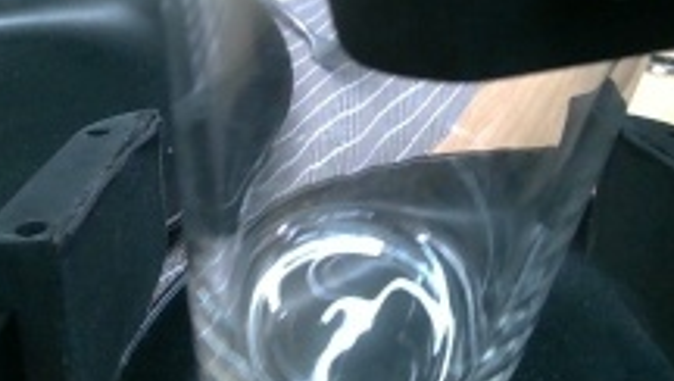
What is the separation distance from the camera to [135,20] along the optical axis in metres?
0.33

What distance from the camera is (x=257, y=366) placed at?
0.355ft

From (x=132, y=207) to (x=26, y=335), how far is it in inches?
1.12

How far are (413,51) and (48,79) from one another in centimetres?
29.7

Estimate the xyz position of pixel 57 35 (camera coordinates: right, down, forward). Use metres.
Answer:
(-0.139, -0.077, 0.325)

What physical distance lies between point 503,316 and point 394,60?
0.225 ft

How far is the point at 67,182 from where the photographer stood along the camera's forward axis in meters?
0.11

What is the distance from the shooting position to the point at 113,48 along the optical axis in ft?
1.06

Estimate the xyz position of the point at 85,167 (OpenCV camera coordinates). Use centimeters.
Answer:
(-4.2, -0.4, 11.2)

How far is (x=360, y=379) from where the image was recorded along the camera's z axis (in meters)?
0.10

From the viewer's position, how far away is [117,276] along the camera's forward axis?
0.11 m

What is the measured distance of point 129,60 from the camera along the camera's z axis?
0.32 meters

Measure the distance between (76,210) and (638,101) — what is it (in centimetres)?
32.2

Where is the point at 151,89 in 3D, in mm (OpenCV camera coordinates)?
(-85, -46, 304)

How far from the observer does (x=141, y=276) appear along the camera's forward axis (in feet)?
0.41

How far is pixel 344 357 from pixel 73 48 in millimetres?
269

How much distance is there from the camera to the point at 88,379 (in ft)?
0.35
